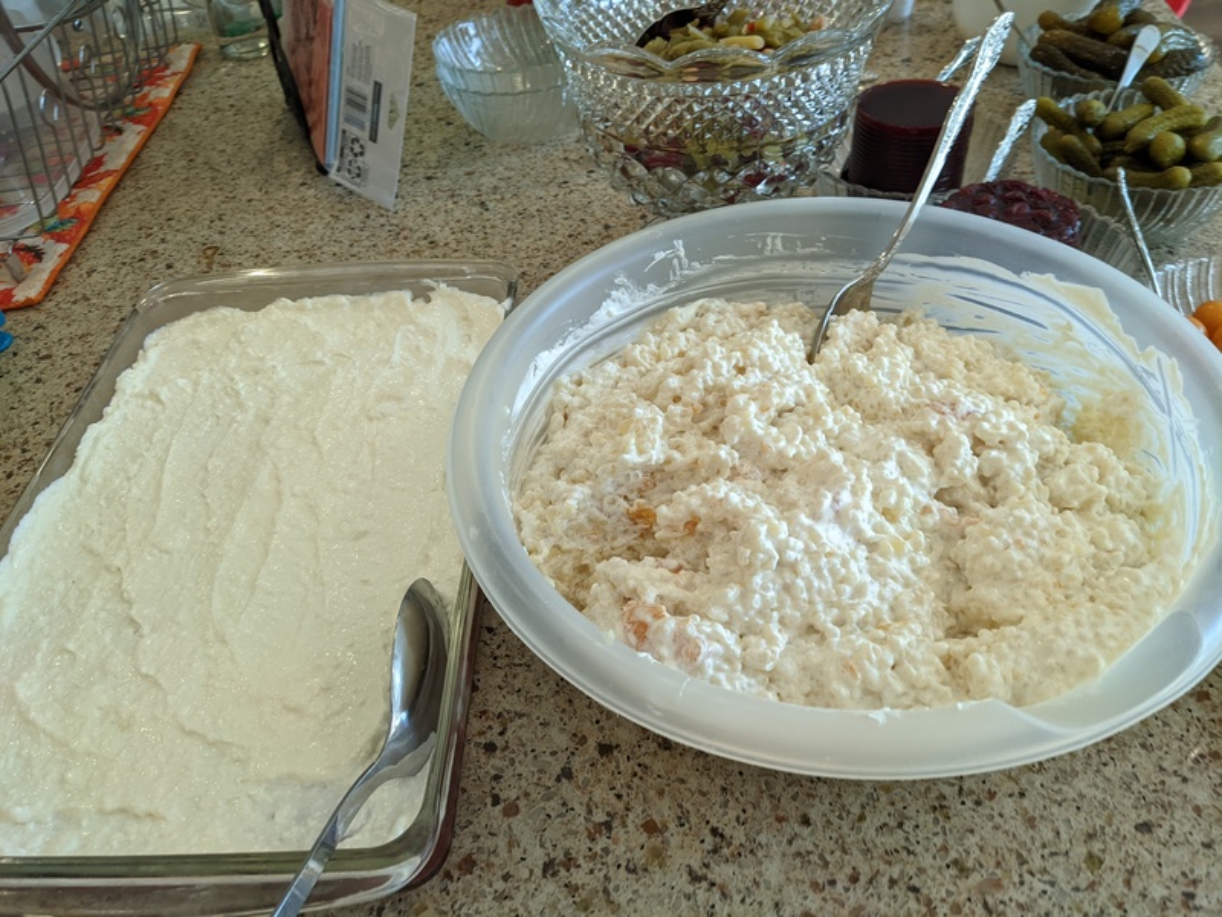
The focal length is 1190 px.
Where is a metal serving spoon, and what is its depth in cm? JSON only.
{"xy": [929, 178], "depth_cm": 55.4}
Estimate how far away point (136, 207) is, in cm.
79.2
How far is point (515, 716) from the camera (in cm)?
48.9
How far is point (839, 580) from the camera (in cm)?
45.5
